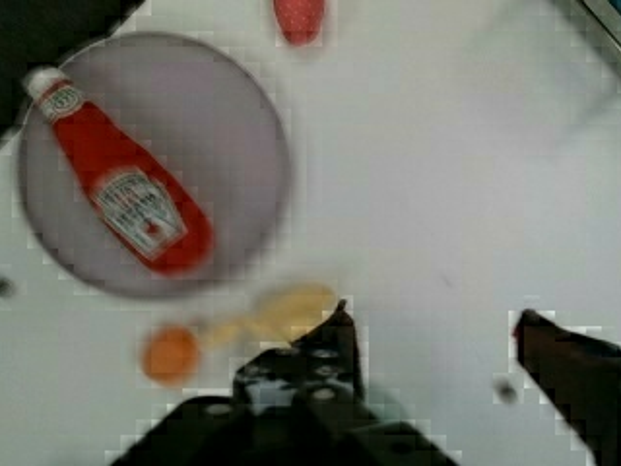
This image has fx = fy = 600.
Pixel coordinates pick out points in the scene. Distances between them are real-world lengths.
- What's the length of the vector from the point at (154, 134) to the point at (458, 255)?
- Straight line: 12.2 inches.
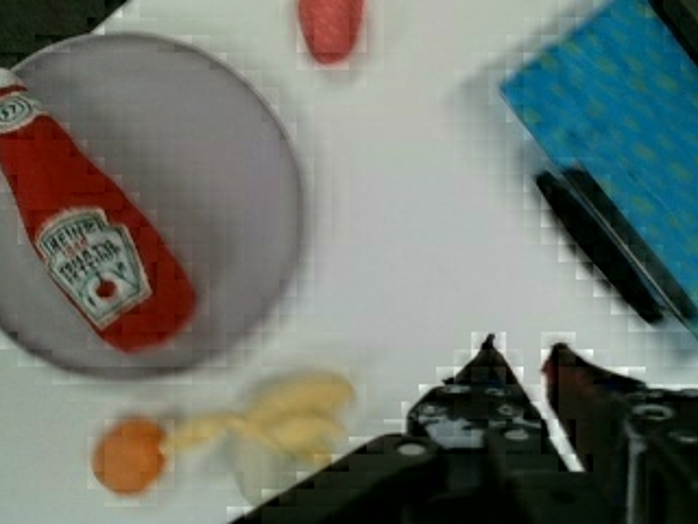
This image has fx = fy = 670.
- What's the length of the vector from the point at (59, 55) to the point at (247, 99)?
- Straight line: 5.0 inches.
